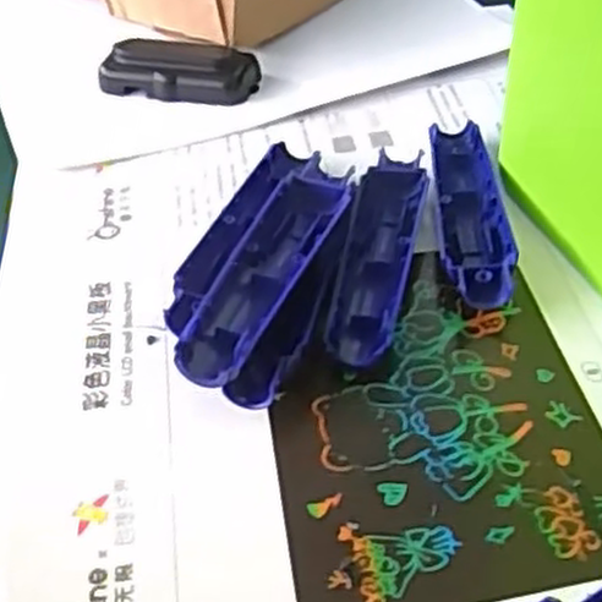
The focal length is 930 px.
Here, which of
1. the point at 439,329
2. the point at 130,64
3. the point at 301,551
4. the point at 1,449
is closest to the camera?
the point at 301,551

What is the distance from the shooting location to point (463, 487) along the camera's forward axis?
394 mm

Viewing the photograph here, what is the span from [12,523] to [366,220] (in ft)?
0.789

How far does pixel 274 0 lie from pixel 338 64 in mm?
67

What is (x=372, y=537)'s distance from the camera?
37.8 centimetres

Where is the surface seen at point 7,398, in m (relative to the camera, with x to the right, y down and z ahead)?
(-0.134, 0.045, 0.446)

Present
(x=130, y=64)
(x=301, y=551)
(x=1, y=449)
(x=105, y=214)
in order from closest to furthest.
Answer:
(x=301, y=551) < (x=1, y=449) < (x=105, y=214) < (x=130, y=64)

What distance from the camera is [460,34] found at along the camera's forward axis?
2.320ft

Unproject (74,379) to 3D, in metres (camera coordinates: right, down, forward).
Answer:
(-0.106, 0.037, 0.454)

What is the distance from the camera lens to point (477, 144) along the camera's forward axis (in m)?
0.575

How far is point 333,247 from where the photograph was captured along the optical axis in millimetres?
499

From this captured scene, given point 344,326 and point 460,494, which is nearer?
point 460,494

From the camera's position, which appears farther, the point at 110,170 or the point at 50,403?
the point at 110,170

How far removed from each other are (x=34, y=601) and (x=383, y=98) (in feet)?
1.346

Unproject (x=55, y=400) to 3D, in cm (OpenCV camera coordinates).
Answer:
(-11.2, 4.6, 44.4)

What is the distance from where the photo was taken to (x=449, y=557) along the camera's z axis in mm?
369

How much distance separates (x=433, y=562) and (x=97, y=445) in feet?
0.516

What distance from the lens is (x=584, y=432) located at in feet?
1.345

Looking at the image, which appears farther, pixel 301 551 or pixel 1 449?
pixel 1 449

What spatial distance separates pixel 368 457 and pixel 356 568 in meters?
0.056

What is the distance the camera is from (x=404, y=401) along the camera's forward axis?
1.421 feet

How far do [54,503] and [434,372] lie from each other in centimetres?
17.9

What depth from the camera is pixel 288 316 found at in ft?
1.530
